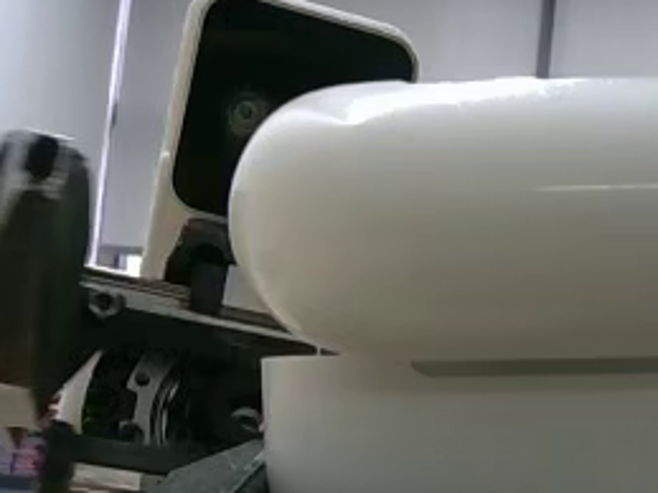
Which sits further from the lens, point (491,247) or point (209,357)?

Point (209,357).

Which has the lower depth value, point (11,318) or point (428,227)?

Point (428,227).

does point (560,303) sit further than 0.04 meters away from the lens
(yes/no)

Yes.

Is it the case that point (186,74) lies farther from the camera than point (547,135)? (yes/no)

Yes.

